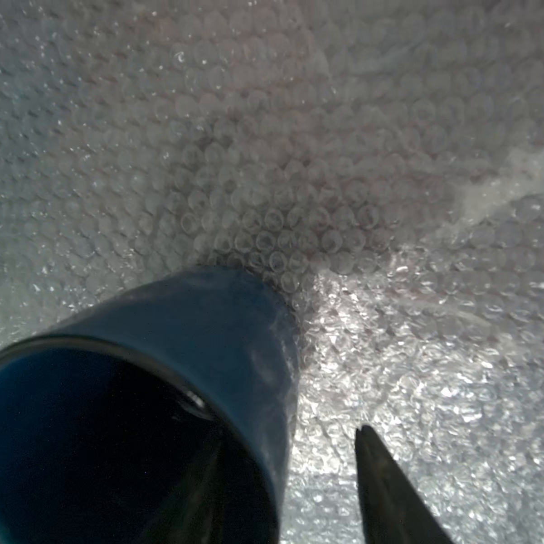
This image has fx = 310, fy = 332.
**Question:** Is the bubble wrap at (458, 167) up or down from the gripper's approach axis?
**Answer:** Go up.

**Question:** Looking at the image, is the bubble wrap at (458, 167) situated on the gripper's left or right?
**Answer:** Hmm, right.

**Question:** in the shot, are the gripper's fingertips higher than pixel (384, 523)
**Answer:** Yes.

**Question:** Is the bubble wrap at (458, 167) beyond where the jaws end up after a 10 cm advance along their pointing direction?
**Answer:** no

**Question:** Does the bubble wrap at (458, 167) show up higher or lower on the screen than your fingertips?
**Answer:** The bubble wrap at (458, 167) is higher in the shot.

